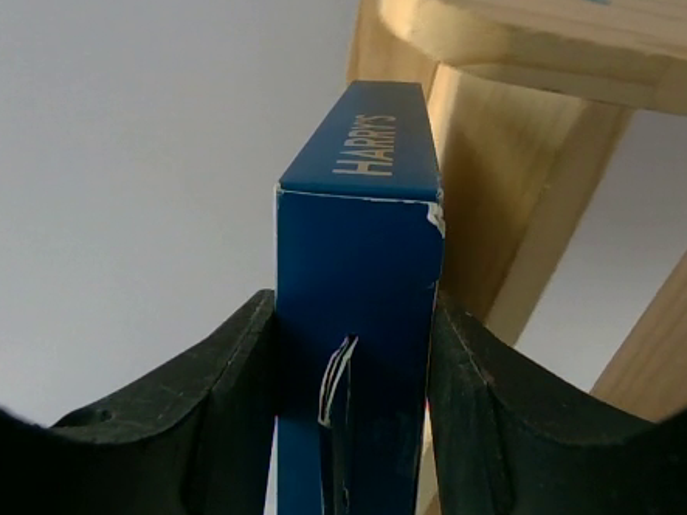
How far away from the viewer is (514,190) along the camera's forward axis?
18.8 centimetres

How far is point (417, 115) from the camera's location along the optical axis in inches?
7.69

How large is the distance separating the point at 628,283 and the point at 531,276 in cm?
41.5

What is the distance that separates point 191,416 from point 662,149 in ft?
1.604

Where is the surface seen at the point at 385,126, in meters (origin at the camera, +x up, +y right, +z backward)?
(0.039, 0.012, -0.178)

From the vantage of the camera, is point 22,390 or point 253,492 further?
point 22,390

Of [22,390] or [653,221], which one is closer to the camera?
[653,221]

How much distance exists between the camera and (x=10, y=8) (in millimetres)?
426

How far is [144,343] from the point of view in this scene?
0.639 m

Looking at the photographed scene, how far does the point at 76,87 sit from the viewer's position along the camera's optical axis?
468 millimetres

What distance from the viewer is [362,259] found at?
12.4 cm

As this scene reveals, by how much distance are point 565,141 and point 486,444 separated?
11.2 cm

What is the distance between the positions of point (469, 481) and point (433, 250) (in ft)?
0.168

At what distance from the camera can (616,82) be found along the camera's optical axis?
14.6 centimetres

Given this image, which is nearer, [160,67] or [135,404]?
[135,404]

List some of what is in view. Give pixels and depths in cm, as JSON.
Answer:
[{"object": "blue-and-white razor box", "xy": [359, 300], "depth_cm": 12.8}]

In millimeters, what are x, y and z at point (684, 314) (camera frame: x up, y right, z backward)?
(-40, 243, -430)

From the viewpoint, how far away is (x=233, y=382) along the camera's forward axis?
9.2 cm
